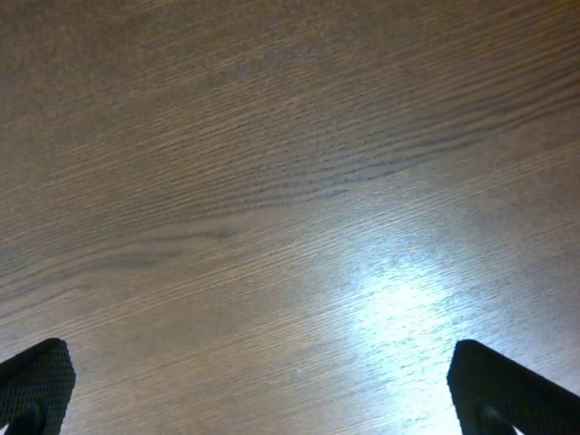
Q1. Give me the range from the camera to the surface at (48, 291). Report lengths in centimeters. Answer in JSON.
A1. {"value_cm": 23.8}

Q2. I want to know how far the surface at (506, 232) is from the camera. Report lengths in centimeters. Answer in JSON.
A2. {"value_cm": 28.1}

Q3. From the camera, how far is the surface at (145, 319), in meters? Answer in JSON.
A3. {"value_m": 0.255}

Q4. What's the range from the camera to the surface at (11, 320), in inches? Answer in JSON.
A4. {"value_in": 9.4}

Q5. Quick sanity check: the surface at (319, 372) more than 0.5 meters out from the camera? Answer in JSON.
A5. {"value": false}

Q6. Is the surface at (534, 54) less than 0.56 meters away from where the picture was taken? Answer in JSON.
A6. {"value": true}

